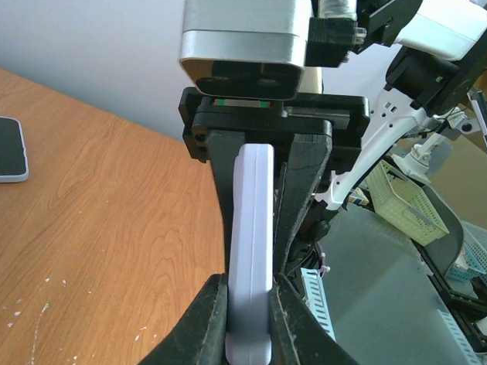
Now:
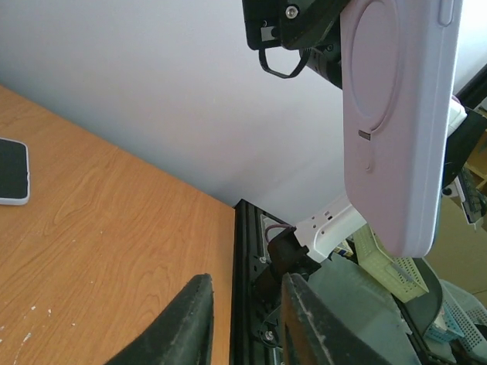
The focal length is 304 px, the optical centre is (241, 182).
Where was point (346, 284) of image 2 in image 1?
[364, 233]
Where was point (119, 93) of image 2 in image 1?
[108, 57]
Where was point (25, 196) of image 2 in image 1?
[24, 171]
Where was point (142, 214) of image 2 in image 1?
[148, 180]
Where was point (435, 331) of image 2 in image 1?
[456, 271]
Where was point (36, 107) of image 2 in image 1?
[24, 81]
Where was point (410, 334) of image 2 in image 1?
[431, 275]
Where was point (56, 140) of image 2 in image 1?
[49, 113]
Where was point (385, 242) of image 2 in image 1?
moved
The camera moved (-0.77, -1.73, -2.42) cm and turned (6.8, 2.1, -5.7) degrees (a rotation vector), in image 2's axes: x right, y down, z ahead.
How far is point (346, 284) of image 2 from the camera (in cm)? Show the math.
Match in image 1: (364, 233)
Lens distortion: small
Without the rotation = (364, 233) rotated by (-6.8, -2.1, 5.7) degrees = (347, 282)
Shift in y = 282 - 284 = -2 px, too small to triangulate
Depth by eye ≈ 81.0 cm
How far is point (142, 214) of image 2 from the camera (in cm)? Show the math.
Match in image 1: (148, 180)
Lens distortion: small
Without the rotation = (148, 180) rotated by (-6.8, -2.1, 5.7) degrees = (134, 206)
Shift in x = 134 - 142 = -8 px, too small to triangulate
Depth by eye ≈ 58.3 cm
